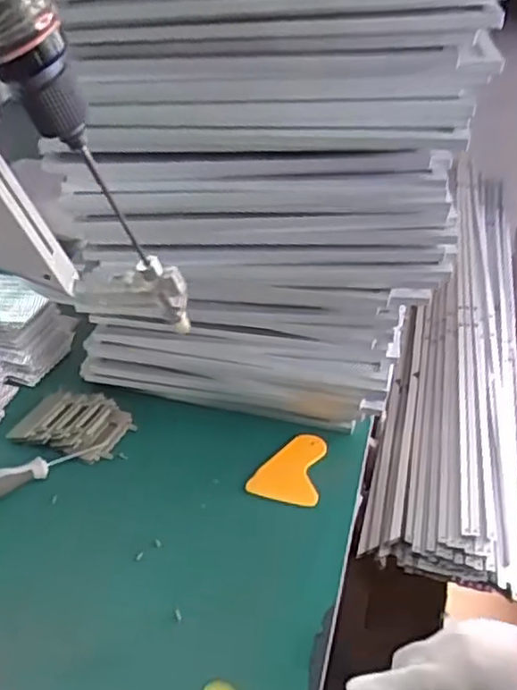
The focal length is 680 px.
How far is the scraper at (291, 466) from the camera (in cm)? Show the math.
Edge pixels: (245, 483), (319, 496)
Real size ≈ 8.1 cm
Size in pixels = √((319 - 245)² + (496 - 483)²) = 75 px
Distance from the camera = focal length × real size / size in pixels = 680 × 8.1 / 75 = 73.4 cm
